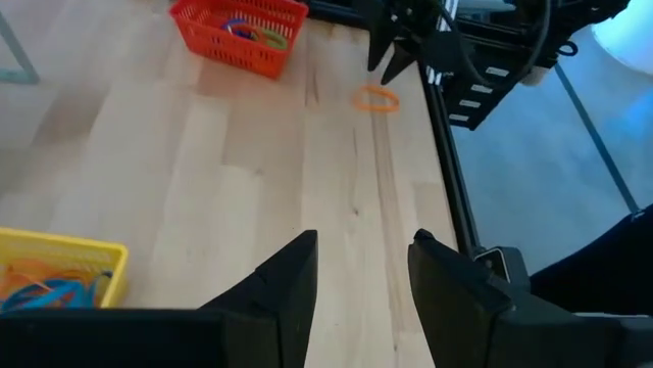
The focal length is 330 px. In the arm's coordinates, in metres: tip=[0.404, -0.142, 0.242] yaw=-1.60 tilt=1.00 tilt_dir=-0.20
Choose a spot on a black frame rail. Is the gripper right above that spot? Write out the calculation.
Black frame rail: pixel (451, 193)
Spot straight below the gripper: (277, 356)
Error right in the image ≈ 0.202 m
Error up in the image ≈ 0.192 m
Image right, in the arm's axes = (cos(yaw), sin(yaw)) = (cos(-1.60), sin(-1.60)) = (-0.029, -1.000)
Image up, in the arm's axes = (-sin(yaw), cos(yaw)) = (1.000, -0.029)
Move = error right · image right + error up · image up = 0.202 · (-0.029, -1.000) + 0.192 · (1.000, -0.029) = (0.186, -0.208) m
Goal = tip + move = (0.404, -0.142) + (0.186, -0.208) = (0.590, -0.350) m
Distance to move = √(0.186² + (-0.208)²) = 0.279 m
Lined up (within 0.02 m)? 0.279 ≥ 0.02, so no
